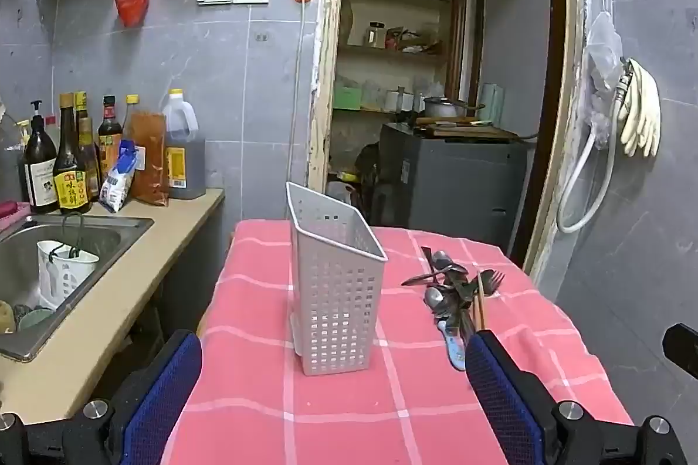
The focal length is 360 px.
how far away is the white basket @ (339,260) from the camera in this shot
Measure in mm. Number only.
283

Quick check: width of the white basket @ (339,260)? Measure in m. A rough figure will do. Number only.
0.07

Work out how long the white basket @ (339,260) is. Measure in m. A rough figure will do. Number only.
0.18

